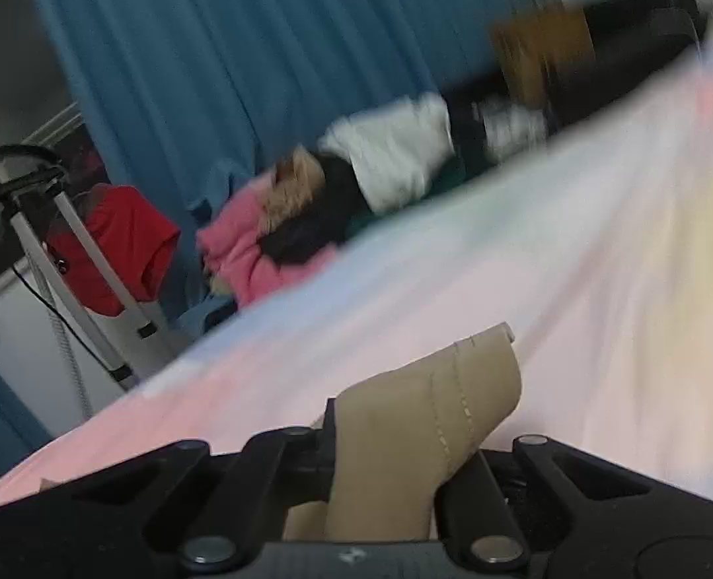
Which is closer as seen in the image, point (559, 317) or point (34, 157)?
point (559, 317)

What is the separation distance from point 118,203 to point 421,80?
0.979m

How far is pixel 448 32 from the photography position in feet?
4.670

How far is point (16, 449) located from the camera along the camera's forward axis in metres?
1.290

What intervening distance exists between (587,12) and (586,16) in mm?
15

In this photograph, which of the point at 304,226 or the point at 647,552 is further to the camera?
the point at 304,226

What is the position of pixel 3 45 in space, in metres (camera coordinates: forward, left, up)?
(1.205, 1.218, 0.845)

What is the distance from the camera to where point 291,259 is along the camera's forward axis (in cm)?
104.4

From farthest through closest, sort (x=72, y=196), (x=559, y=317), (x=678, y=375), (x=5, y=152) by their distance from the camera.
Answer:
(x=72, y=196) > (x=5, y=152) > (x=559, y=317) > (x=678, y=375)

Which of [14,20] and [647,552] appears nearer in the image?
[647,552]

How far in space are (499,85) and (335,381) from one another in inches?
57.95

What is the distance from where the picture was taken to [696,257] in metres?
0.250

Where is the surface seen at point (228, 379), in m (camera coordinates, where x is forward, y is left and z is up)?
(0.352, 0.095, -0.067)

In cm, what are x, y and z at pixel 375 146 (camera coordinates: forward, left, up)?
(98.5, -4.0, 29.7)

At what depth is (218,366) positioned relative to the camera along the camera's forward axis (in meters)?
0.380

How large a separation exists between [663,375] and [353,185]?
840mm

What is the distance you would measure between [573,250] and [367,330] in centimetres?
15.2

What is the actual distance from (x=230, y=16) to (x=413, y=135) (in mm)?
755

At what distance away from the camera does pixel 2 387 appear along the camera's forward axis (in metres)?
1.304

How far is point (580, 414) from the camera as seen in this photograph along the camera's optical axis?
0.695 feet

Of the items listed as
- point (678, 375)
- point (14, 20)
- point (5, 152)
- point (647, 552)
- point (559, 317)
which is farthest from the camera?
point (14, 20)

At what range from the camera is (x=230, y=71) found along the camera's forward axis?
1287 millimetres

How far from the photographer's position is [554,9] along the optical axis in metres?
1.242
